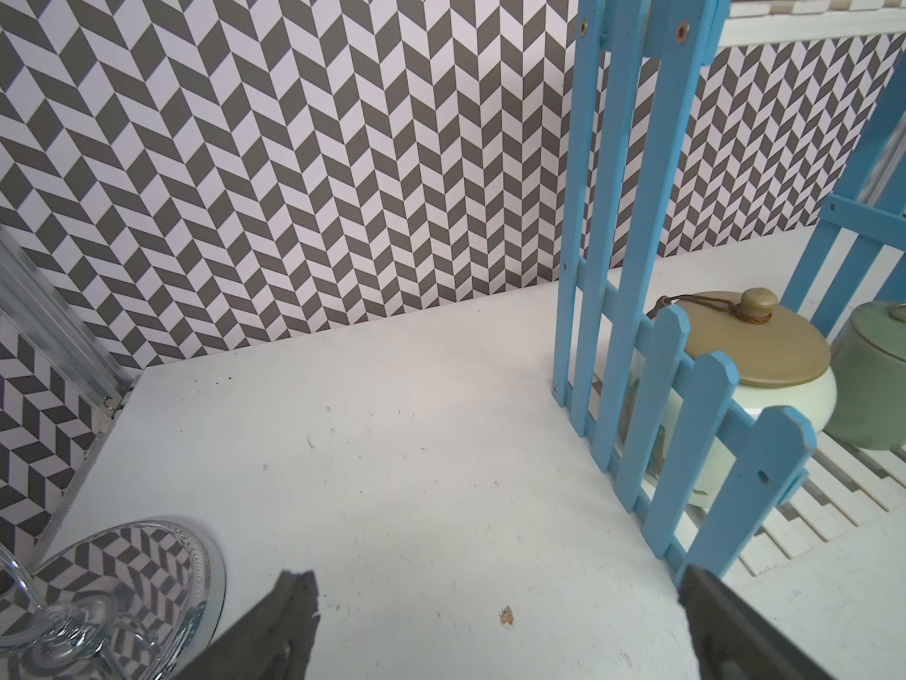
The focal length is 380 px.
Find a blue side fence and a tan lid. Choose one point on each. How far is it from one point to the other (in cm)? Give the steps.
Blue side fence: at (671, 32), depth: about 16.4 cm
Tan lid: at (777, 350), depth: about 25.3 cm
Offset in the image plane: about 17.2 cm
Depth offset = 25.3 - 16.4 = 8.9 cm
Distance = sqrt(offset in the image plane^2 + depth offset^2) = sqrt(17.2^2 + 8.9^2) = 19.4 cm
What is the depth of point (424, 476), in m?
0.337
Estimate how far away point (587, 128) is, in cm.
23.2
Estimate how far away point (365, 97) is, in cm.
39.6
